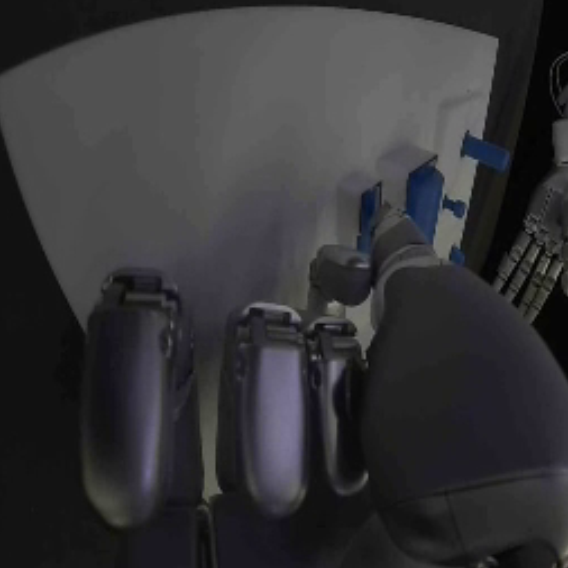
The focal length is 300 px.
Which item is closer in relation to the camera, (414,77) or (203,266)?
(203,266)

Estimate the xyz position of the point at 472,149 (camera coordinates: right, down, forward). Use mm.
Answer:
(165, -100, 224)

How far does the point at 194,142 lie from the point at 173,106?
12 mm

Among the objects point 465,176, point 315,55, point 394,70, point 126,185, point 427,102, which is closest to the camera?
point 126,185

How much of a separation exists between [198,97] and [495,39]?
351 millimetres

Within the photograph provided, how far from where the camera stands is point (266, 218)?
12.7cm

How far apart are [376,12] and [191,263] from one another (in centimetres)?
12.8

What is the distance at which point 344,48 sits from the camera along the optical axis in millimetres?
120

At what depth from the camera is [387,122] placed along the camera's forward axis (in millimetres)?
160

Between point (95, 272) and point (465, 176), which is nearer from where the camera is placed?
point (95, 272)

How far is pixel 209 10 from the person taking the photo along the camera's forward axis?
0.081 metres

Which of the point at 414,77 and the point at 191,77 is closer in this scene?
the point at 191,77

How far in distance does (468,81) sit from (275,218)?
0.758 feet

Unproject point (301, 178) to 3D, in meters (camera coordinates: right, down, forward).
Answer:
(0.007, -0.038, 0.133)

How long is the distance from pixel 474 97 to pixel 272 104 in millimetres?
257

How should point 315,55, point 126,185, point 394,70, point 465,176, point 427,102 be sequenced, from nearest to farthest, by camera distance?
point 126,185
point 315,55
point 394,70
point 427,102
point 465,176

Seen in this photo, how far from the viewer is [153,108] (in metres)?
0.083

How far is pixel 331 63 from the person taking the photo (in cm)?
11.9

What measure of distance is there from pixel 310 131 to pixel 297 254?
0.048 meters

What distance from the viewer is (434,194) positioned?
0.163 meters

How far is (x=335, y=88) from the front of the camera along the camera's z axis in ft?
0.412

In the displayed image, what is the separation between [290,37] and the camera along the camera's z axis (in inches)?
4.01

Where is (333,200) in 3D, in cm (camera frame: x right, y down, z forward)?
(2.5, -3.4, 15.2)
